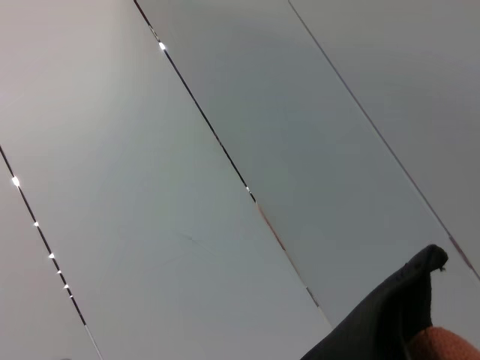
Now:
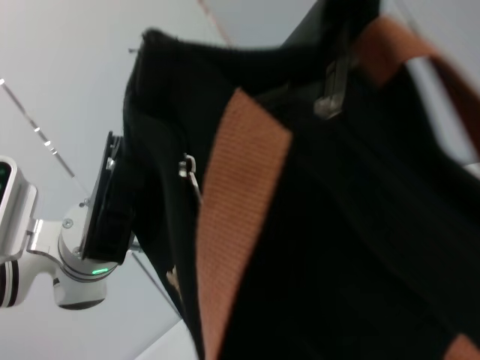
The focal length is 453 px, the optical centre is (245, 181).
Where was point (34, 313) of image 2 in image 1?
out of view
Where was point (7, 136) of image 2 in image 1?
[43, 306]
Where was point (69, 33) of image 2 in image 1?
[121, 208]
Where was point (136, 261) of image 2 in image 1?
out of view
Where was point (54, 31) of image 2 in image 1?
[108, 206]
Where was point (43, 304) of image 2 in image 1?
out of view
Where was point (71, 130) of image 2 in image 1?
[106, 303]
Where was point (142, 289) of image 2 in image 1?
out of view
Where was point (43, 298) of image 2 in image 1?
out of view
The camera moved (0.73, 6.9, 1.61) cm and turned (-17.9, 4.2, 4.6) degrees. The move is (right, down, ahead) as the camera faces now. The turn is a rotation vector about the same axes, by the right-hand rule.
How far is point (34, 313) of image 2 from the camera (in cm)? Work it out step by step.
In image 1: out of view, so can't triangulate
Depth ≈ 74.9 cm
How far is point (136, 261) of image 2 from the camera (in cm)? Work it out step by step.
In image 1: out of view, so can't triangulate
Depth ≈ 82.2 cm
